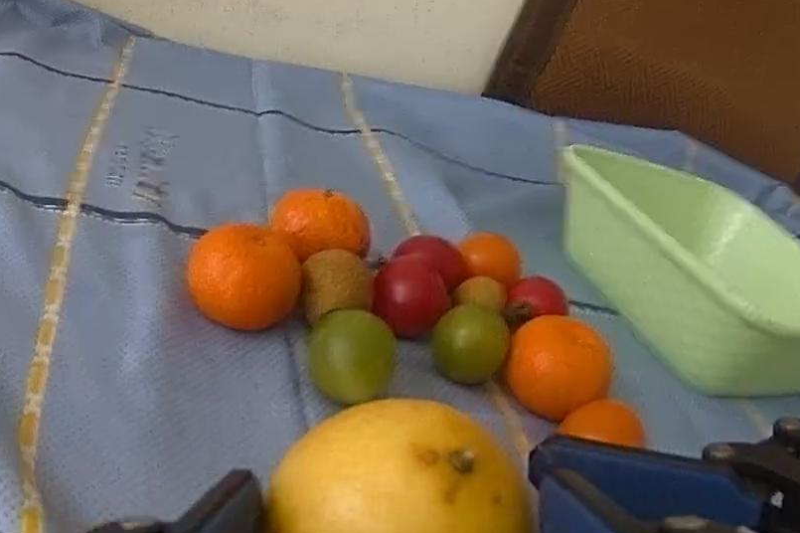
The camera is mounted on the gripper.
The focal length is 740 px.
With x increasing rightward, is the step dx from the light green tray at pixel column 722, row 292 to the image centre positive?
no
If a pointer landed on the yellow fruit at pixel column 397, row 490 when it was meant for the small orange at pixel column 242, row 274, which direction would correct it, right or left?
left
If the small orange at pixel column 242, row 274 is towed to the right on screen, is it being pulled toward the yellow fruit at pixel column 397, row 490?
yes
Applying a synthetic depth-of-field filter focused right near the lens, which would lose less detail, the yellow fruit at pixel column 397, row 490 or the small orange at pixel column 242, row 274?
the yellow fruit
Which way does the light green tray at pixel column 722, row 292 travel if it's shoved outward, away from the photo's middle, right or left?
right
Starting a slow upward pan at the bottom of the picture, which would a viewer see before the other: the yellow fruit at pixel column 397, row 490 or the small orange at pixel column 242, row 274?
the yellow fruit
